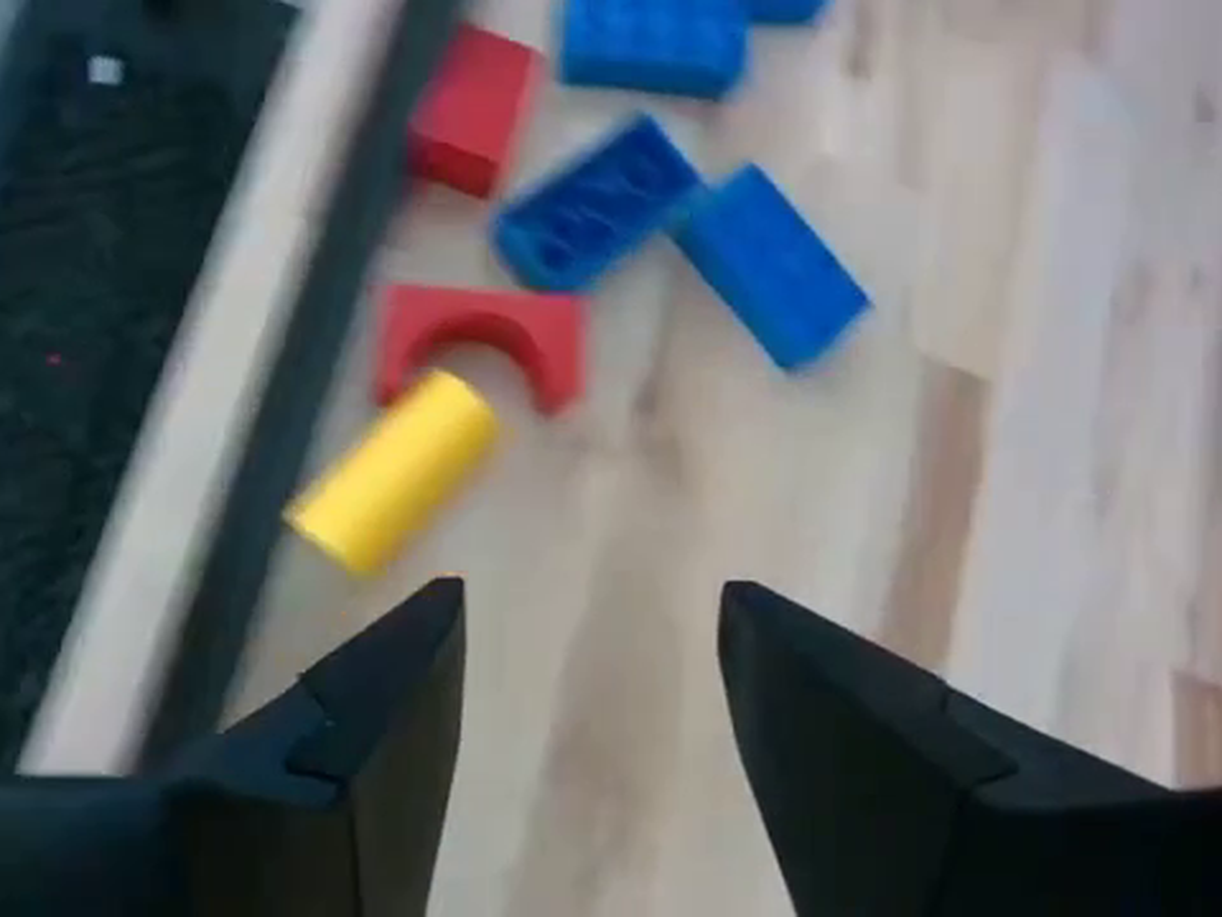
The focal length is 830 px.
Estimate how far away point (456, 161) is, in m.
0.259
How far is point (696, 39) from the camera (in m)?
0.278
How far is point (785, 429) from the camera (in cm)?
28.4
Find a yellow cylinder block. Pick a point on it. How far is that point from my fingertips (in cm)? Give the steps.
Where the fingertips would meet: at (592, 610), depth: about 11.0 cm
Yellow cylinder block: at (390, 472), depth: about 22.9 cm
Forward = object depth - fingertip depth = 22.9 - 11.0 = 11.9 cm
Right of the fingertips: about -4.5 cm
Down from the fingertips: about -1.7 cm
Total distance = sqrt(forward^2 + right^2 + down^2) = sqrt(11.9^2 + (-4.5)^2 + (-1.7)^2) = 12.8 cm
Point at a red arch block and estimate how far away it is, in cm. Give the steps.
Pixel: (484, 304)
Opposite edges: (378, 342), (583, 357)
Span in the image = sqrt((583 - 378)^2 + (357 - 342)^2) = 206 px
Physical span: about 6.0 cm
Distance from the camera = focal length * physical span / span in the image = 830 * 6.0 / 206 = 24.2 cm
